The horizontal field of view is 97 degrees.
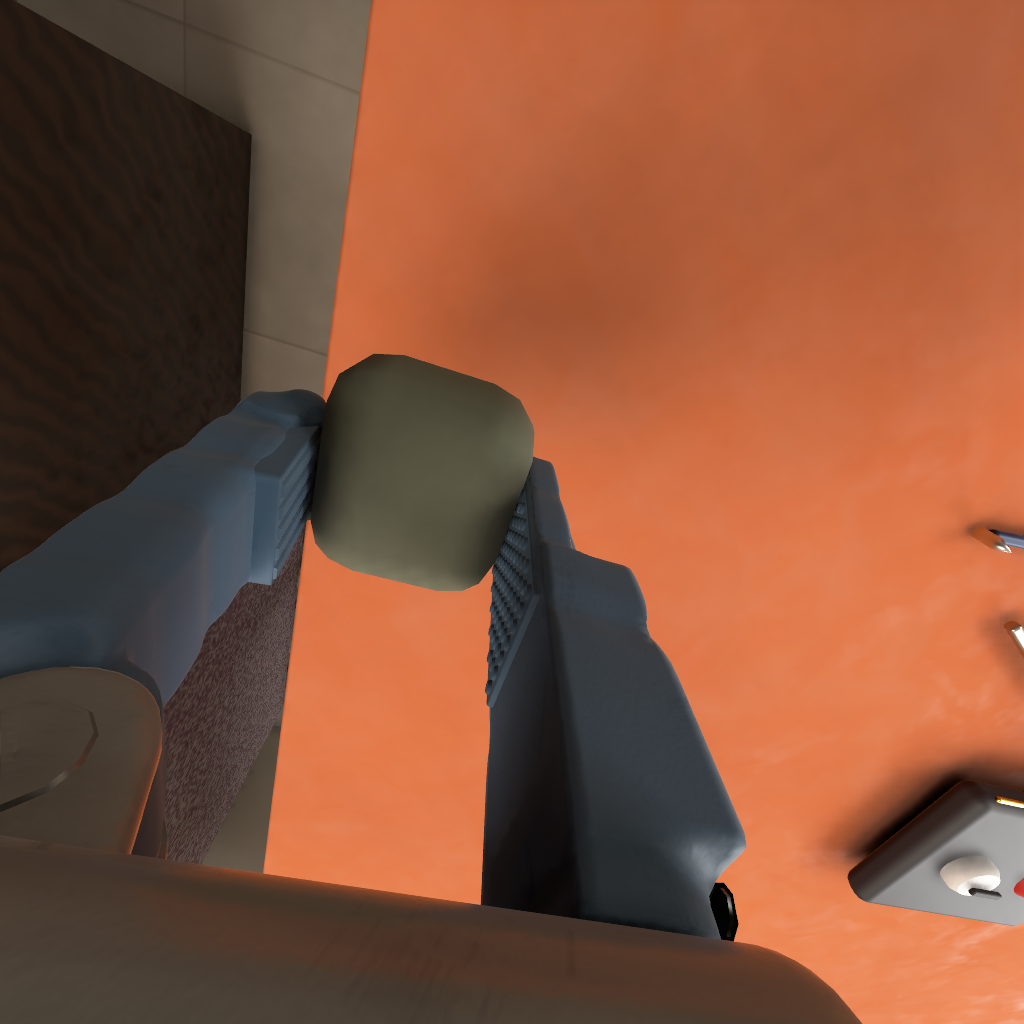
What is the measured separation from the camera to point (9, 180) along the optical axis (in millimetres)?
400

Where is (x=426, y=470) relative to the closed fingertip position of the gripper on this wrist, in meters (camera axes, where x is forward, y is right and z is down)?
(-0.043, -0.017, -0.005)

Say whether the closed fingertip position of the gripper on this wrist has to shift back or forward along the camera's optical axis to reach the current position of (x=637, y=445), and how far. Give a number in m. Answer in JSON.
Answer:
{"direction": "forward", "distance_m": 0.056}

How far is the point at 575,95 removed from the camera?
0.146 metres

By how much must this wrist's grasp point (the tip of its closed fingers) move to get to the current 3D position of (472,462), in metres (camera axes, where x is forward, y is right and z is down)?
(-0.043, -0.007, -0.007)

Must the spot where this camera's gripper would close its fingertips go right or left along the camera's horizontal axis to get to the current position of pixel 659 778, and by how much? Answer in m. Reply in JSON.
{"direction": "right", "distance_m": 0.018}

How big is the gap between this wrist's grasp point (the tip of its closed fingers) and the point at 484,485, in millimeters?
40

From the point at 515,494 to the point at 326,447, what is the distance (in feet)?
0.149

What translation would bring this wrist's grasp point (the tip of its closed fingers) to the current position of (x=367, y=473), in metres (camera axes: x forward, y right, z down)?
(-0.043, -0.031, -0.004)

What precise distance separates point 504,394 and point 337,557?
0.059 metres

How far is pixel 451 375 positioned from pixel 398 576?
2.05 inches

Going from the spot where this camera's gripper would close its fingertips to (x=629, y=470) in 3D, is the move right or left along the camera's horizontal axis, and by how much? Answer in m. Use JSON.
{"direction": "right", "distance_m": 0.055}

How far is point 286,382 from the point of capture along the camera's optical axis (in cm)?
88.9

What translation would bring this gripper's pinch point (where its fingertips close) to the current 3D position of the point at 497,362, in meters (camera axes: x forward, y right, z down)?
(0.039, -0.004, -0.056)

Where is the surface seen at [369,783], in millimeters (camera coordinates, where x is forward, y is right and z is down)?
(308, -97, 185)

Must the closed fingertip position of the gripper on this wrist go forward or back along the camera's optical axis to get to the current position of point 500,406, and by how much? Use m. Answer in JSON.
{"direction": "back", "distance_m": 0.040}

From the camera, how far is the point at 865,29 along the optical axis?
140 mm

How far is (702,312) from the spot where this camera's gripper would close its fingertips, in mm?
110

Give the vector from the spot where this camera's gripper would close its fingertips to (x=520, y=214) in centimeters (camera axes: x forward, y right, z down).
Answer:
(1.6, 0.5, -10.1)

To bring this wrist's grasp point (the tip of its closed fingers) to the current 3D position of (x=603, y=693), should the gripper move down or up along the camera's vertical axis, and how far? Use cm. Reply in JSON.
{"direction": "down", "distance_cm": 2.8}
